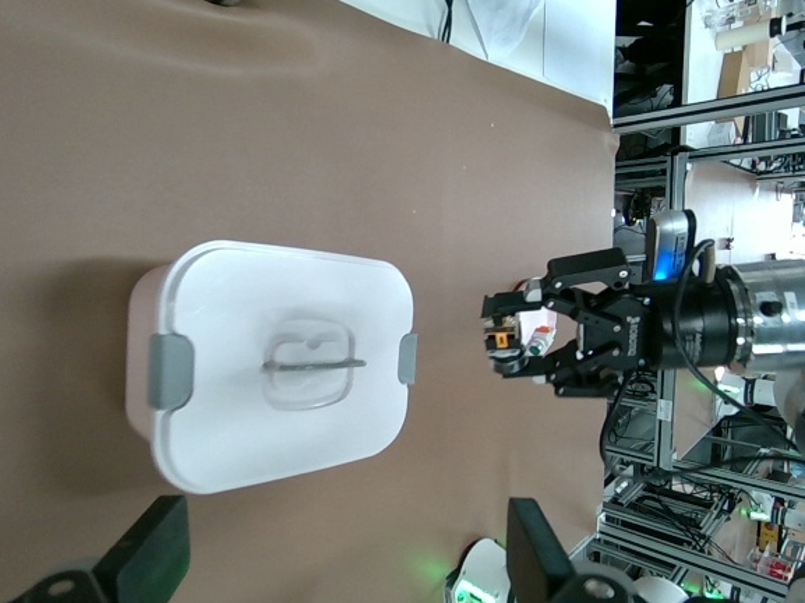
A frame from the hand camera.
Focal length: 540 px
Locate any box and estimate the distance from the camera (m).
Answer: column 274, row 365, 0.54 metres
